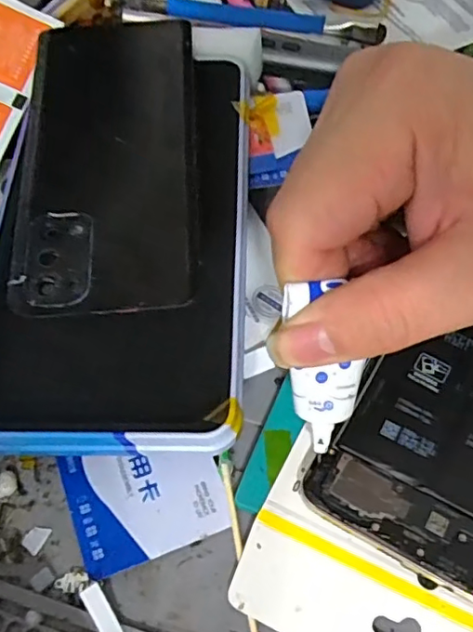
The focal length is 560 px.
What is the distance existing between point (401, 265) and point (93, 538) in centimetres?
13.5

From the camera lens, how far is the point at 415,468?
7.39 inches

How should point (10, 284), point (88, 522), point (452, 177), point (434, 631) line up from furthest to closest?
point (10, 284), point (88, 522), point (434, 631), point (452, 177)

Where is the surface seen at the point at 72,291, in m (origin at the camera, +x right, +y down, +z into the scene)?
(-0.062, -0.008, 0.219)

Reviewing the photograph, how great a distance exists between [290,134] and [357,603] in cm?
20.2

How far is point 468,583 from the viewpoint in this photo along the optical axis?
0.167m

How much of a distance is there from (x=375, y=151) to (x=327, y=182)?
0.045 feet

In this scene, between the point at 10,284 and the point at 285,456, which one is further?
the point at 10,284

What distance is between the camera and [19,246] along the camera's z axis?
23.2 centimetres

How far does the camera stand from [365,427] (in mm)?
195

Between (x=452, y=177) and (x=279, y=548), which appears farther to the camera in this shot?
(x=279, y=548)

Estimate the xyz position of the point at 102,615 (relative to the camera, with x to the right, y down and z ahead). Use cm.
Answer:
(-4.2, 9.5, 17.1)

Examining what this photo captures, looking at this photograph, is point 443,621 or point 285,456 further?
point 285,456

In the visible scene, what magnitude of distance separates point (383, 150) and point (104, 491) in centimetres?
14.4

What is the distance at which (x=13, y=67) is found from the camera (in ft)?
0.917

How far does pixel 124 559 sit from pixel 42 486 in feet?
0.140

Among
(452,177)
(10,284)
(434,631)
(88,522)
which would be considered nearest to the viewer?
(452,177)

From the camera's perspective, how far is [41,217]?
23.8cm

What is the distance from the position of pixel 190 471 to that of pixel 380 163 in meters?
0.124

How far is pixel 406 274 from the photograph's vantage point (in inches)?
5.79

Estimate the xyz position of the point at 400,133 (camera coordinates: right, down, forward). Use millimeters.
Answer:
(40, -43, 138)

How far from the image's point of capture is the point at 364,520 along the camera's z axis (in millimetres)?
178

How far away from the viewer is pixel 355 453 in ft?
0.626
